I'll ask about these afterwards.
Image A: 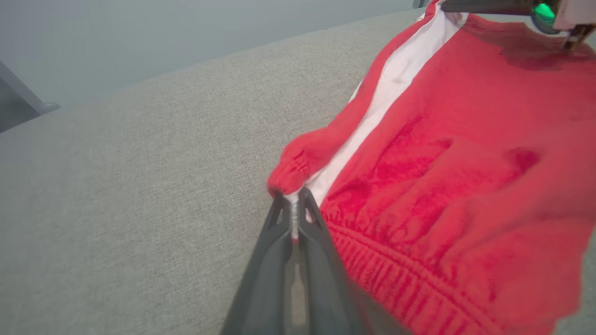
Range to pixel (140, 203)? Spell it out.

fifteen centimetres

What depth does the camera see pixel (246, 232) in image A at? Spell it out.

thirteen centimetres

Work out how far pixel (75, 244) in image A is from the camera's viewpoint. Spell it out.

thirteen centimetres

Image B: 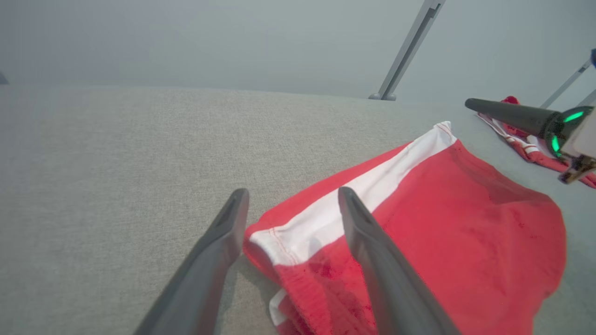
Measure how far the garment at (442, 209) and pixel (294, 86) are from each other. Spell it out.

fifty-three centimetres

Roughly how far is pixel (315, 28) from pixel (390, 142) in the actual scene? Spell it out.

forty-one centimetres

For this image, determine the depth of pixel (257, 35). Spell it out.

fifty-two centimetres

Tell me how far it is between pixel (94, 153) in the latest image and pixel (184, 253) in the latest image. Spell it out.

twelve centimetres

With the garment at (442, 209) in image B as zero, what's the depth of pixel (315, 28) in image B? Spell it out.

thirty-two centimetres

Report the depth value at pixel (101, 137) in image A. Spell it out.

nineteen centimetres

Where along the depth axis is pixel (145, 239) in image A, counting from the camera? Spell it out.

thirteen centimetres

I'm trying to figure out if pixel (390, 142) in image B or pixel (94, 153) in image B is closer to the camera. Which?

pixel (94, 153) in image B

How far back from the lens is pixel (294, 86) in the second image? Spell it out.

sixty-four centimetres

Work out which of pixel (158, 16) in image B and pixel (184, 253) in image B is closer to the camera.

pixel (184, 253) in image B

